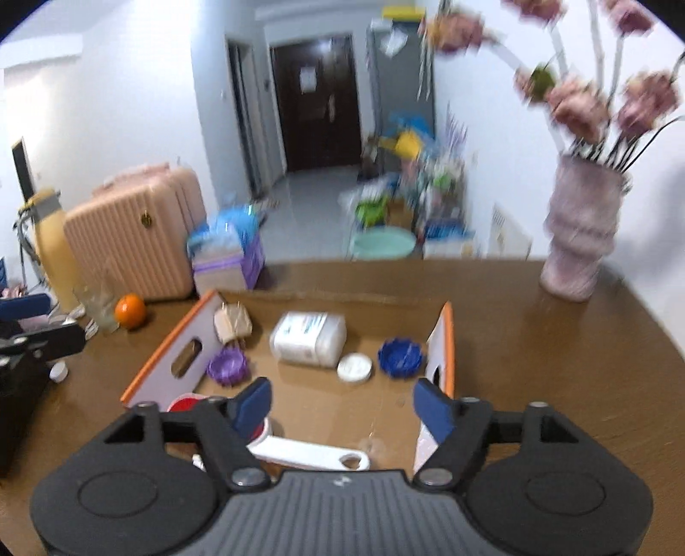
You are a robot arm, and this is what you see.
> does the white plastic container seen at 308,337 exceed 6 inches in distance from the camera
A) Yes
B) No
A) Yes
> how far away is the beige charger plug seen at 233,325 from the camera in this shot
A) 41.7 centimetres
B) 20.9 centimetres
A) 41.7 centimetres
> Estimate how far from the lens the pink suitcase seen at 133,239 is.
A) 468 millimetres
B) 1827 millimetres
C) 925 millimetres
A) 468 millimetres
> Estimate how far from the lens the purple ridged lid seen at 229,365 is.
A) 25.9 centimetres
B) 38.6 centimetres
B) 38.6 centimetres
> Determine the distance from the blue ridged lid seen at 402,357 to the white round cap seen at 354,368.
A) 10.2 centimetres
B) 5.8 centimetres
B) 5.8 centimetres
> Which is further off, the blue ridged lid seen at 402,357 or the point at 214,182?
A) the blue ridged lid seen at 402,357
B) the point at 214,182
B) the point at 214,182
